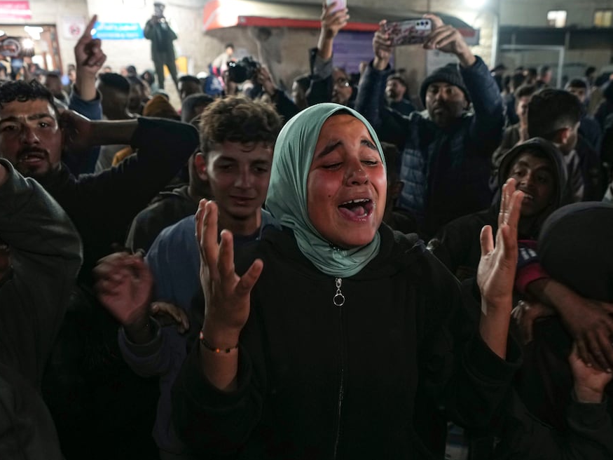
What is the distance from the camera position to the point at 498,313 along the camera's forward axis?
1294mm

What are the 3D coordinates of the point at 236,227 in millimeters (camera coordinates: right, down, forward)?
(-280, -8, 2109)

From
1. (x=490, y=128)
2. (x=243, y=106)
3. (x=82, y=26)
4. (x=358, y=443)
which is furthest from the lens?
(x=82, y=26)

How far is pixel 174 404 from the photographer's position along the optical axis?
131 centimetres

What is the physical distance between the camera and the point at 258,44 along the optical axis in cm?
1424

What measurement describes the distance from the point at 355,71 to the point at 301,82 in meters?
8.45

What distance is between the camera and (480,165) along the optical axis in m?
3.57

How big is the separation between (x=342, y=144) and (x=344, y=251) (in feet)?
0.96

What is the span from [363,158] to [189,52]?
46.9 feet

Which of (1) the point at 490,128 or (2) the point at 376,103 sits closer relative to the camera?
(1) the point at 490,128

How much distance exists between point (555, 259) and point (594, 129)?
4.65 metres

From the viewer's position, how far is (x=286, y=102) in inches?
183

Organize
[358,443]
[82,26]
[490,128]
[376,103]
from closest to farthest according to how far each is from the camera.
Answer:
[358,443] → [490,128] → [376,103] → [82,26]

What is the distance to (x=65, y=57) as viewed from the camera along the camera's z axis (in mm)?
14598

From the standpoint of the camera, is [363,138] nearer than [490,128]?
Yes

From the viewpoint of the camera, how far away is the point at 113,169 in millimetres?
2558

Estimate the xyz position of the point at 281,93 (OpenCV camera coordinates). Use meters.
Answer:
(-0.21, -1.27, 4.80)

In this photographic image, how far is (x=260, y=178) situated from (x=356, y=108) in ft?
7.62

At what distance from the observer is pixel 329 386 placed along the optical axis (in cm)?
131

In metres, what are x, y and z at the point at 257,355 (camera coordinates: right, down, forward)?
(-0.12, 0.33, 1.33)

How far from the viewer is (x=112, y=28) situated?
44.1 ft

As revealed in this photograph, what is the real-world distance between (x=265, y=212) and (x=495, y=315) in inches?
45.3

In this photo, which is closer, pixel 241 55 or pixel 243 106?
pixel 243 106
